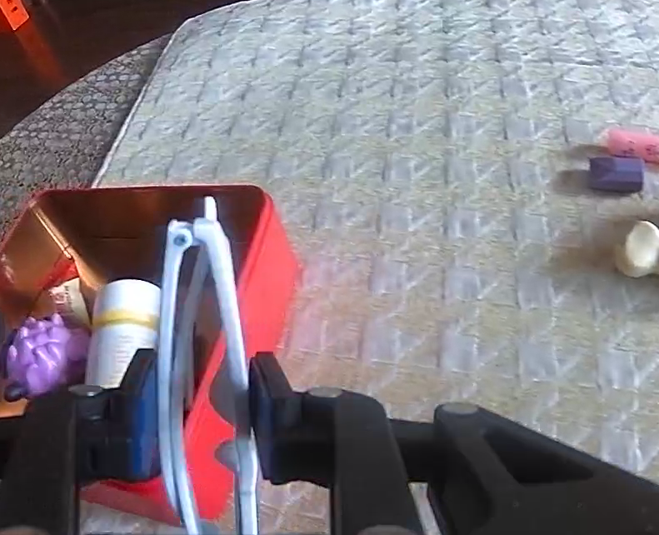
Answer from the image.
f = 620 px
Find which of the surface at (x=651, y=528) and the surface at (x=302, y=436) lies farther from the camera. The surface at (x=302, y=436).
The surface at (x=187, y=192) or the surface at (x=71, y=238): which one is nearer the camera? The surface at (x=187, y=192).
ok so the surface at (x=411, y=100) and the surface at (x=92, y=121), which one is further away from the camera in this shot The surface at (x=92, y=121).
Please determine how far apart the surface at (x=325, y=66) and the surface at (x=651, y=528) are. 495 millimetres.
Checking: how far is the surface at (x=325, y=66) from my camera right now? 511 millimetres.
Distance from the surface at (x=71, y=238) to the surface at (x=411, y=100)? 275 millimetres.
